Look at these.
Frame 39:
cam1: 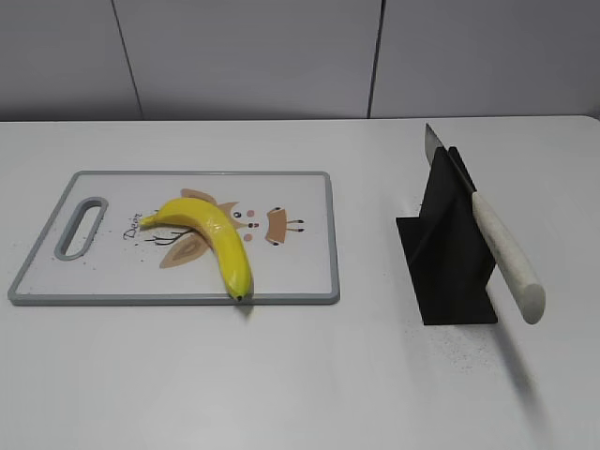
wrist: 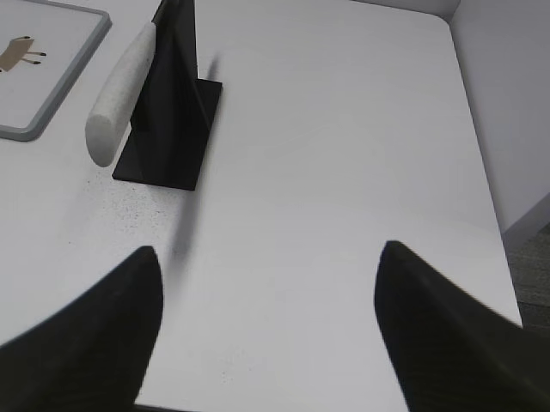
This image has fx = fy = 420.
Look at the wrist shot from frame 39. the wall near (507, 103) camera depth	45.3 cm
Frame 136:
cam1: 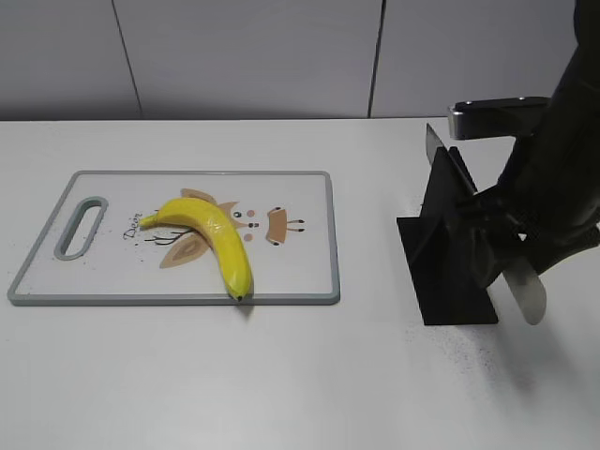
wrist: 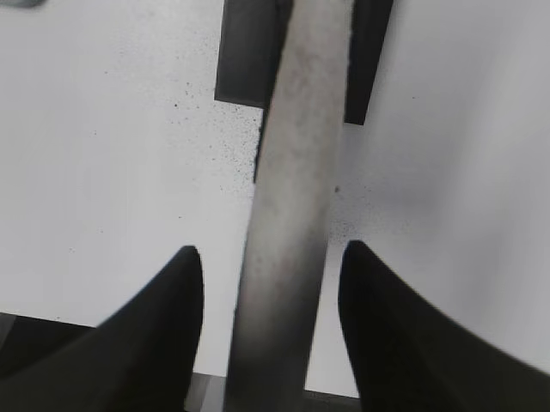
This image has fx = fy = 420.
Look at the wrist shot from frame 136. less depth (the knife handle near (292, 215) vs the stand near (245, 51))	the knife handle
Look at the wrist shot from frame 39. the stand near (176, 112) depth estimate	40.2 cm
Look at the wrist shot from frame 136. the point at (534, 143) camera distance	21.9 cm
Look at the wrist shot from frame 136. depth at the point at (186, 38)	20.7 cm
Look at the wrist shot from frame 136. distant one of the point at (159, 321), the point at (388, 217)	the point at (388, 217)
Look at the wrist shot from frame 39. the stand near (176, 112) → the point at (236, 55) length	16.6 cm
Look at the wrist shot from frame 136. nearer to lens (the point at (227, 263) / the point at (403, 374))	the point at (403, 374)
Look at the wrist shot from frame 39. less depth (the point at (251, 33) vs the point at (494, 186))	the point at (494, 186)
